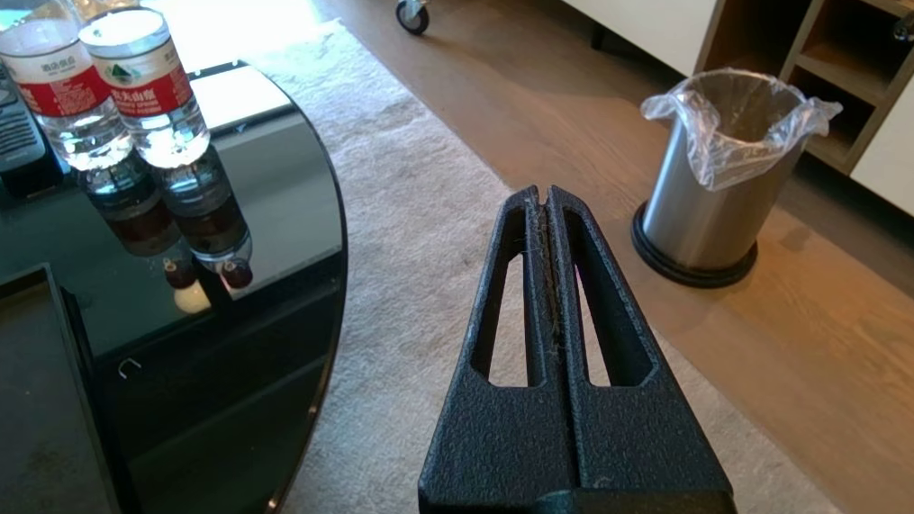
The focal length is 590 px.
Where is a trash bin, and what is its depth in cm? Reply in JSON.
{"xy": [746, 120], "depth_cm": 97.7}
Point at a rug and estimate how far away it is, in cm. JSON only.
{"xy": [425, 194], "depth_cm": 117.6}
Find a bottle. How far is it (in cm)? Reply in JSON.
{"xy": [25, 12], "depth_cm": 45.1}
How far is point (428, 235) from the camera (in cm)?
110.2
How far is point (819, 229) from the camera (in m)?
1.137
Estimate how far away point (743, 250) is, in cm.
101.6
